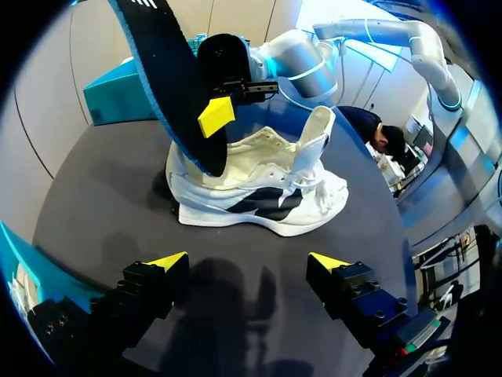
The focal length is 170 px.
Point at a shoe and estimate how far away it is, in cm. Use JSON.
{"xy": [274, 184], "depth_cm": 18.2}
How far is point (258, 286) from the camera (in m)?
0.198
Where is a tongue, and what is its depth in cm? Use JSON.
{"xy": [312, 144], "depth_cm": 13.2}
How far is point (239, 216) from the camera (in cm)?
22.3
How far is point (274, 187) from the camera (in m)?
0.185
